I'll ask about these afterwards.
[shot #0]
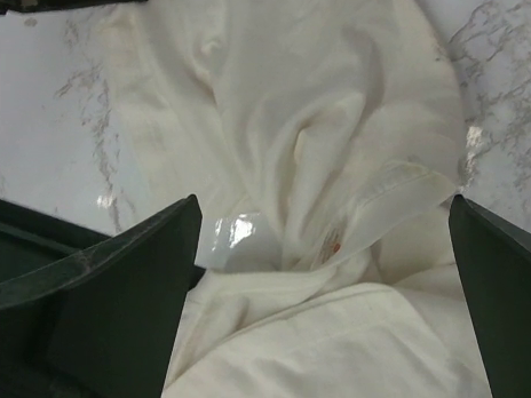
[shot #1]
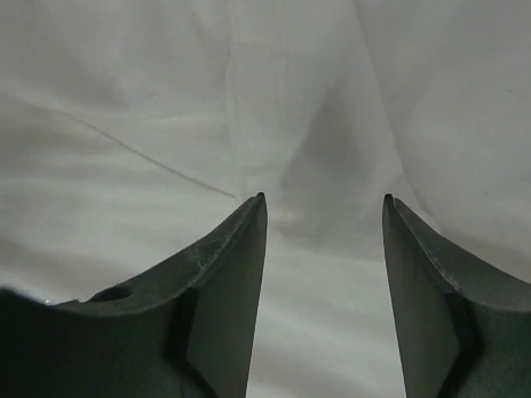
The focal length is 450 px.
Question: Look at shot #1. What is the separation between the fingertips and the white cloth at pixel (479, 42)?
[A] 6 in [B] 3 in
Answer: B

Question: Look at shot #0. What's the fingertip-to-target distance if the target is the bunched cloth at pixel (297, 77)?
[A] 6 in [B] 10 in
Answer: A

